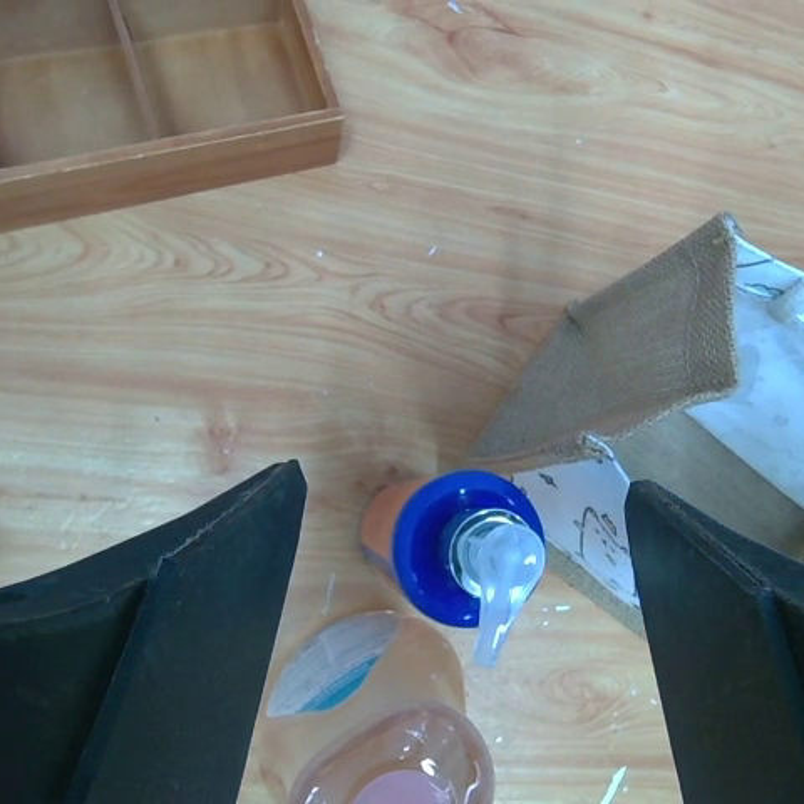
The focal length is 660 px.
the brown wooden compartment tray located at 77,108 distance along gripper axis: 251mm
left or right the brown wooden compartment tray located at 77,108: Left
